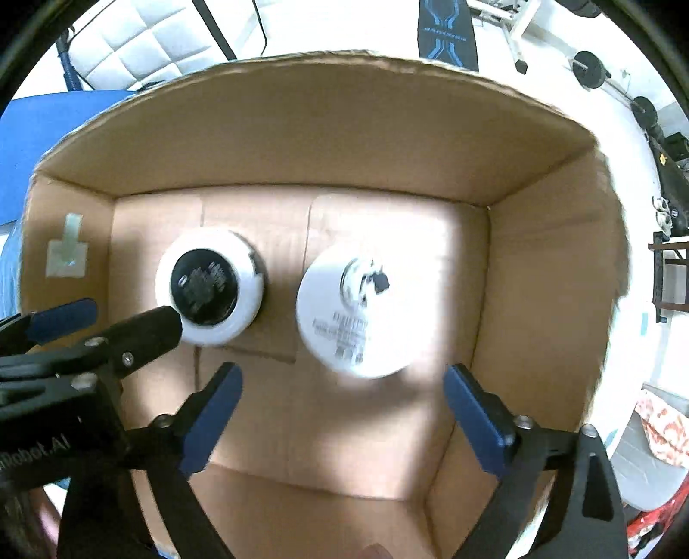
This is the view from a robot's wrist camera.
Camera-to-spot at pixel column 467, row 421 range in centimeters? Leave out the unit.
8.4
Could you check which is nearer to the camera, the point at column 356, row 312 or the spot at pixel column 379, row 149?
spot at pixel column 379, row 149
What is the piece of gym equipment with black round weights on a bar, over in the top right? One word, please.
Barbell
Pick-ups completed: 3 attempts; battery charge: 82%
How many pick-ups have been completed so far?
3 attempts
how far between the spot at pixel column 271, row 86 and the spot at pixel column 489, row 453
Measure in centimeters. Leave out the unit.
13.5
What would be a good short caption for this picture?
Robot gripper over a cardboard box
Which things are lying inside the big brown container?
Two round white objects are in the cardboard box, one of them with a black circular top.
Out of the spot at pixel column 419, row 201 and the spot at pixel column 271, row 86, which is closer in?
spot at pixel column 271, row 86
